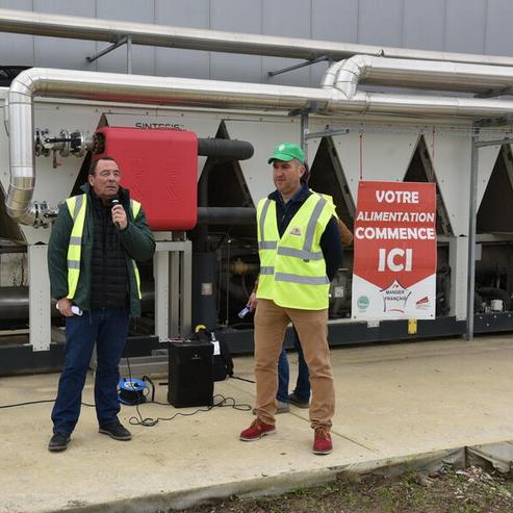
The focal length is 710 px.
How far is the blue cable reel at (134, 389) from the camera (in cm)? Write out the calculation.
Edge pixels: (117, 390), (155, 390)
Actual span ≈ 27.5 cm
Span in pixels = 155 − 117 = 38 px
Depth = focal length × actual span ÷ span in pixels = 710 × 27.5 ÷ 38 = 513.8 cm
